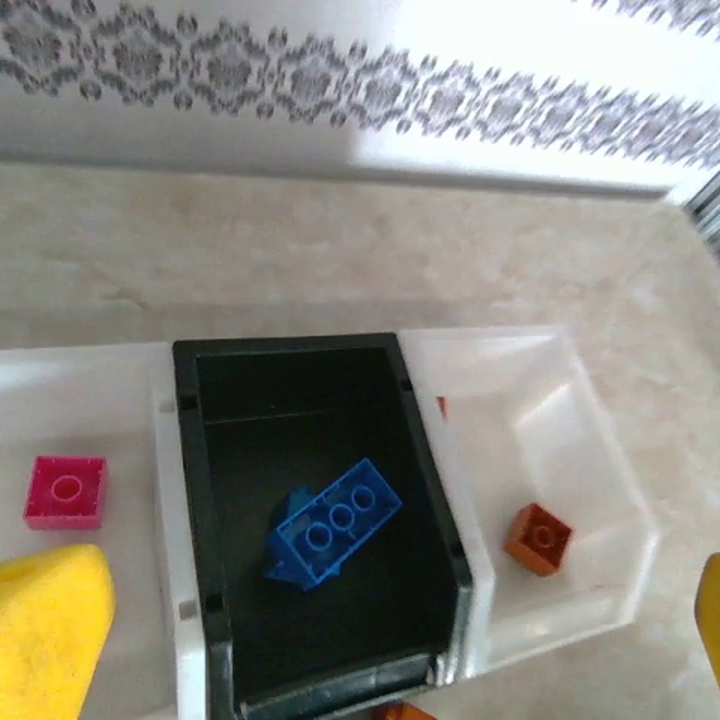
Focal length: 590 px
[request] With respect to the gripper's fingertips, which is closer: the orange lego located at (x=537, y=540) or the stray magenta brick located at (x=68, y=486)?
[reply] stray magenta brick
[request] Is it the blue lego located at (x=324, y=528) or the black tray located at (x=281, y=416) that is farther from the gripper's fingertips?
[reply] black tray
